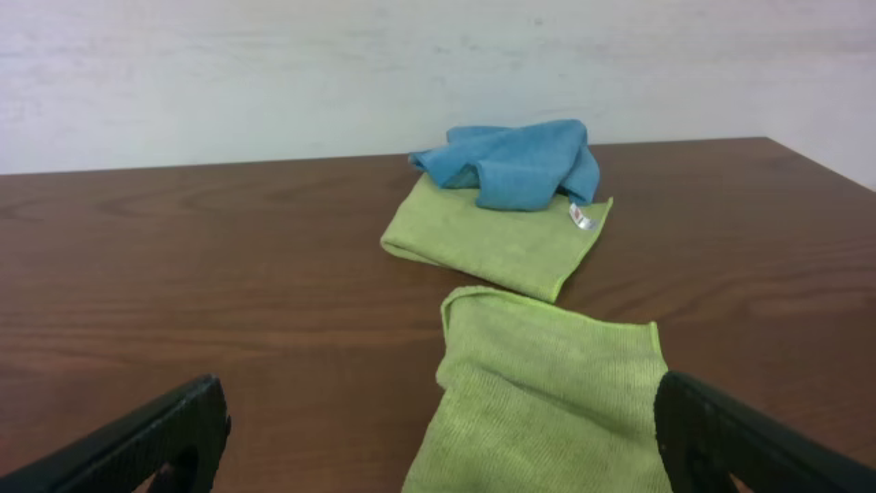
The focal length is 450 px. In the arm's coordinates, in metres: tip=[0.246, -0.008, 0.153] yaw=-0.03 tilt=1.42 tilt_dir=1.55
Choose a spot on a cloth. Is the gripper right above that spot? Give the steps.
Cloth: pixel (548, 397)
Where the gripper would land: below the picture
Error right in the picture ≈ 0.061 m
Error up in the picture ≈ 0.110 m
Picture right, in the arm's axes = (cos(yaw), sin(yaw)) = (cos(-0.03), sin(-0.03)) = (1.000, -0.030)
Picture up, in the arm's axes = (-sin(yaw), cos(yaw)) = (0.030, 1.000)
Move = error right × picture right + error up × picture up = 0.061 × (1.000, -0.030) + 0.110 × (0.030, 1.000) = (0.064, 0.108) m
Goal = tip + move = (0.246, -0.008) + (0.064, 0.108) = (0.310, 0.100) m
Length of the move = √(0.064² + 0.108²) = 0.126 m
Lined up (within 0.02 m)? 0.126 ≥ 0.02, so no
